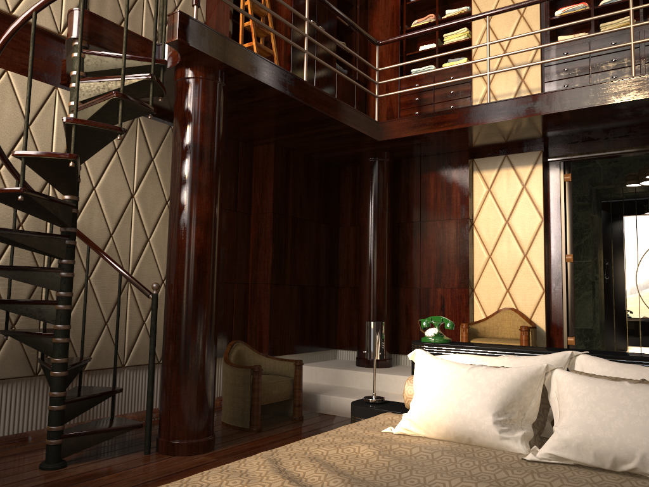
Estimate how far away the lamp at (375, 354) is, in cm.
277.9
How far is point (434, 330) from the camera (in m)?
2.810
